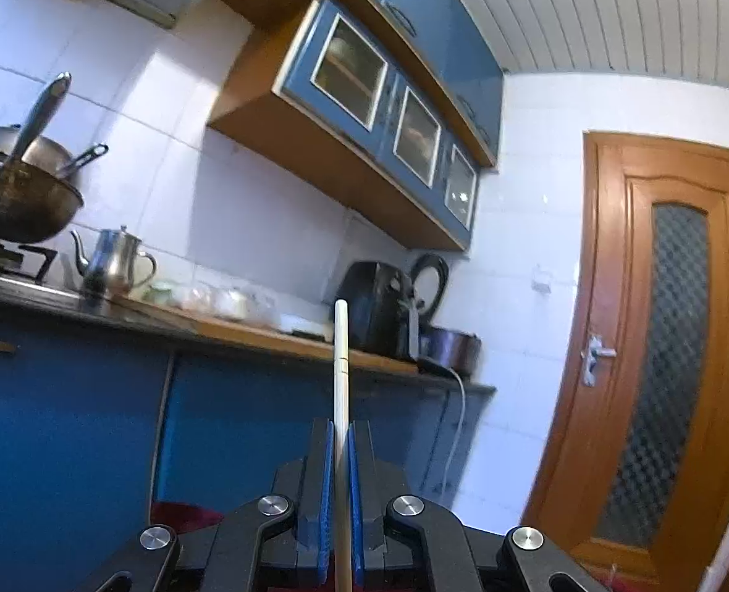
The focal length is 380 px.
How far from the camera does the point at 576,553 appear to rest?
3.270ft

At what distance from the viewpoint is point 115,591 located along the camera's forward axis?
4.3 cm

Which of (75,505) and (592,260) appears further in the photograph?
(592,260)

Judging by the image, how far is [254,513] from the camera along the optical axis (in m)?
0.071

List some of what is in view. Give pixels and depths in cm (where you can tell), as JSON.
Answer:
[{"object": "wooden door", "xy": [668, 340], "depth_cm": 104.5}, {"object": "wok", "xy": [2, 198]}, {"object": "kettle", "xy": [115, 266], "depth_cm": 69.3}, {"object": "pale chopstick", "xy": [341, 378]}]

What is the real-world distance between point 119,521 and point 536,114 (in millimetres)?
2045

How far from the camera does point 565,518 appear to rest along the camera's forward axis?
1073mm

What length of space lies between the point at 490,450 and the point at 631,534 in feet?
2.243

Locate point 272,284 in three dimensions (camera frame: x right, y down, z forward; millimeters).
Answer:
(-289, -39, 1177)

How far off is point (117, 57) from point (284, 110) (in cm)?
49.0

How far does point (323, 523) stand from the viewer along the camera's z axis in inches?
2.76

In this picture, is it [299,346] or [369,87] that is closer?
[299,346]

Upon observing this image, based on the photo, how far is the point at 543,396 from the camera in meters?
1.289

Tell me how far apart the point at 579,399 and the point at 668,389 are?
1.186ft

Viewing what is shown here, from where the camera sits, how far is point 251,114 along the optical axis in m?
0.857

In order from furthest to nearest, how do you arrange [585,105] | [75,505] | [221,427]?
[585,105] → [221,427] → [75,505]

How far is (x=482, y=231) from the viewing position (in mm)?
1600

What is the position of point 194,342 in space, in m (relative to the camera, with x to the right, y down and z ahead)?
(-0.213, 0.055, 0.442)
